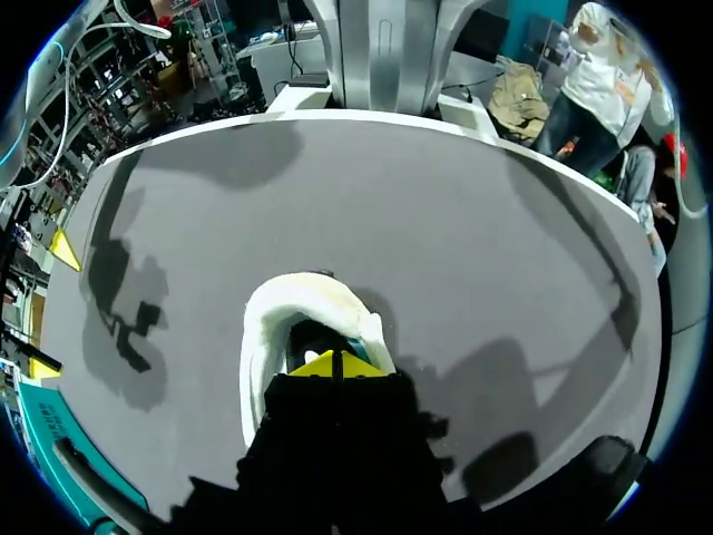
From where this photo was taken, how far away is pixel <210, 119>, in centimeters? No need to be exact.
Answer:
155cm
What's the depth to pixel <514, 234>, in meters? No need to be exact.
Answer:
0.22m
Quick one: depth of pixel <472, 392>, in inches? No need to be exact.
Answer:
6in
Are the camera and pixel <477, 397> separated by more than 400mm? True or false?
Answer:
false
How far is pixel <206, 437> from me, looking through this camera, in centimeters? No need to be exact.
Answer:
15cm
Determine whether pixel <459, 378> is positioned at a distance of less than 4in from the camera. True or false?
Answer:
false
